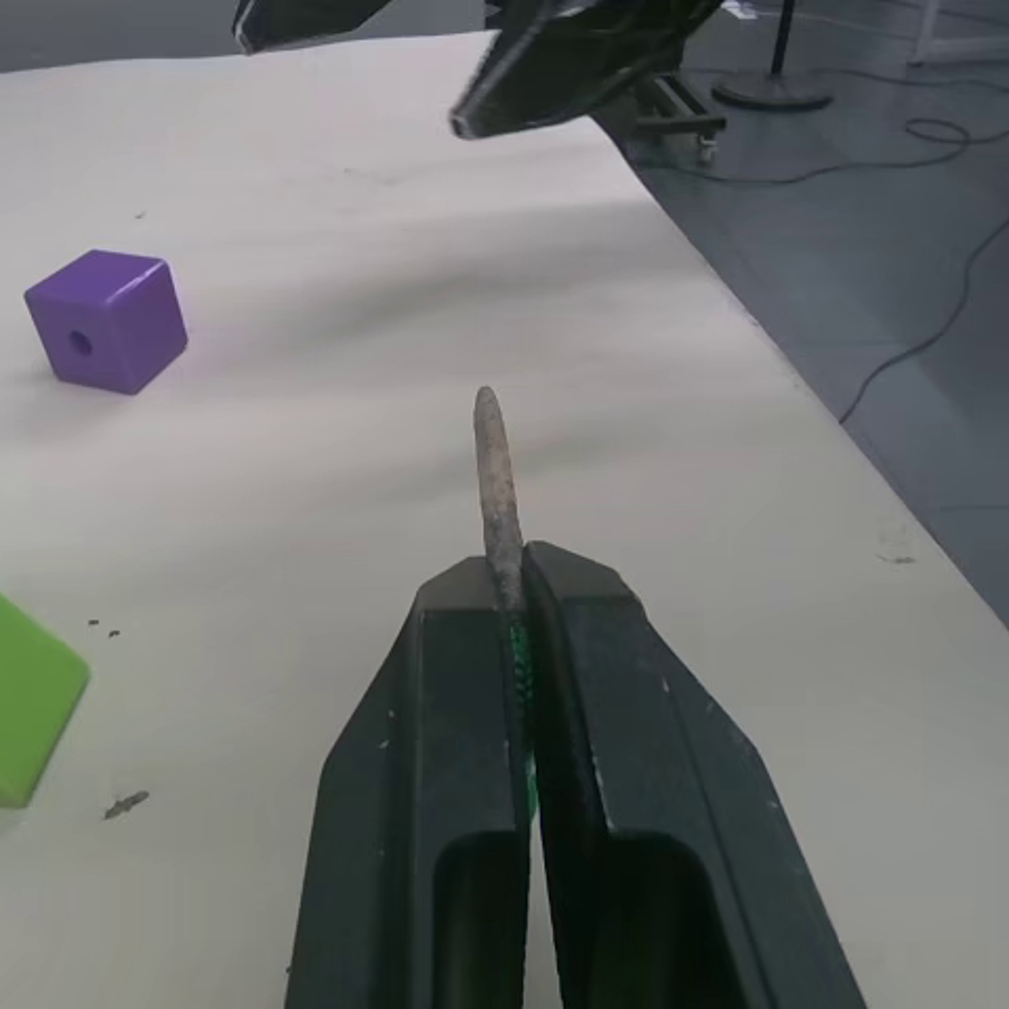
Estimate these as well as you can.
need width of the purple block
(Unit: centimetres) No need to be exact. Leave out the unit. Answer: 4
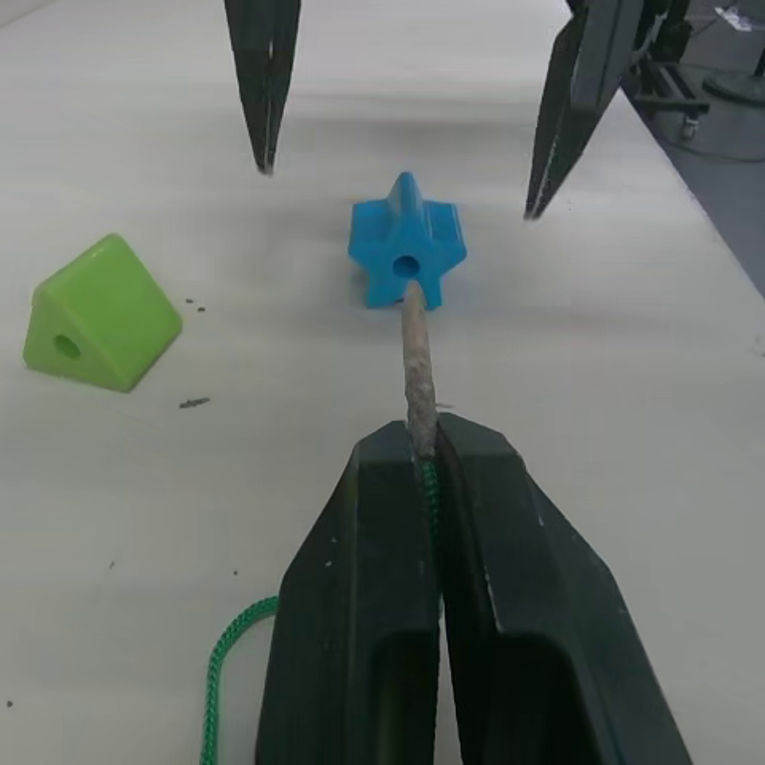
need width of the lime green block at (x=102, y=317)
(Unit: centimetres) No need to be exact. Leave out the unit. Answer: 4
